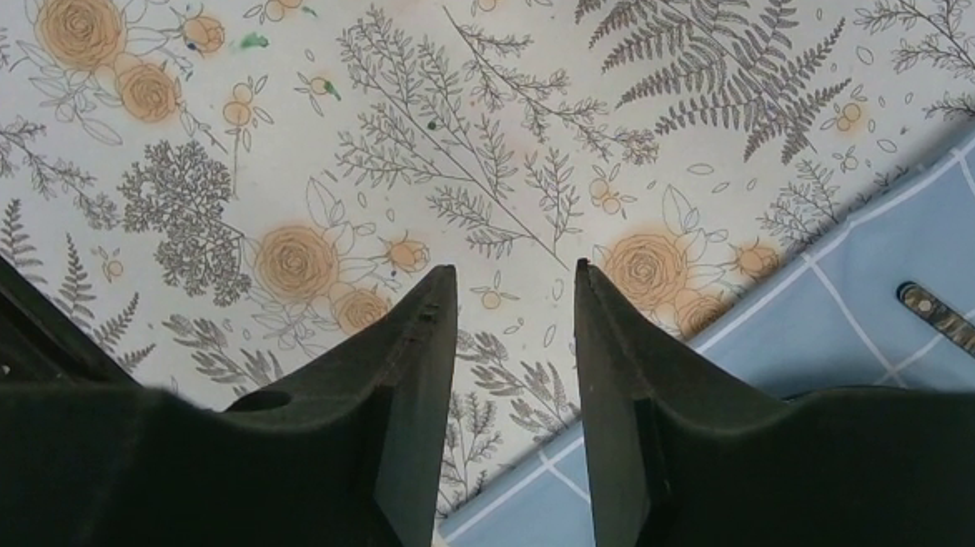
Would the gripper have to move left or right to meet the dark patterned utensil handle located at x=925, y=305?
right
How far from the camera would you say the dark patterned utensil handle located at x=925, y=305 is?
317mm
